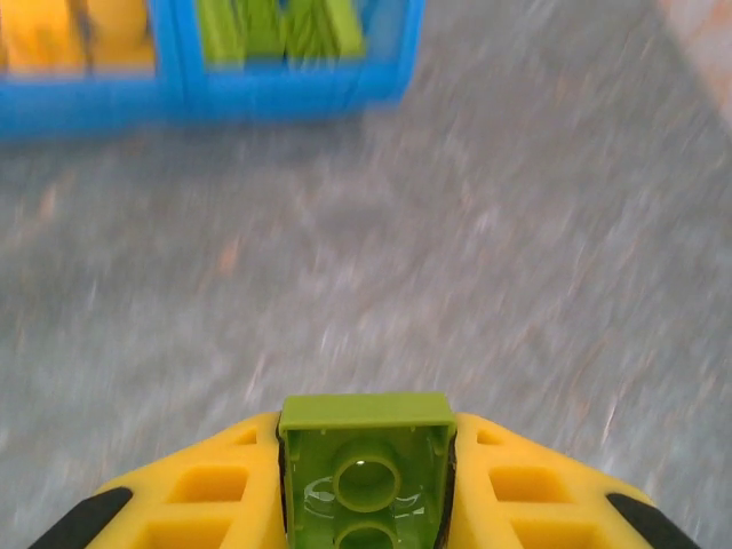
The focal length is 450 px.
**Determine whether point (26, 280) or point (438, 436) is closer to the camera.**
point (438, 436)

**I want to know how far the lime brick at (366, 463) is from the camera. Answer in centimetres. Leave out the unit.**
8.4

**Depth reading at point (418, 459)? Answer in centimetres. Leave out the unit.**
8.4

**please estimate depth for point (293, 62)
Answer in centimetres. Leave out the unit.**
33.5

**Is point (706, 23) more than 30 centimeters from where the picture was taken?**
yes

**Give me the range from the camera to point (325, 283). Answer in centimetres. Leave out the unit.**
31.5

**how far is point (418, 459) from the lime brick at (366, 463) in real life
Answer in centimetres. Leave out the unit.**
1.0

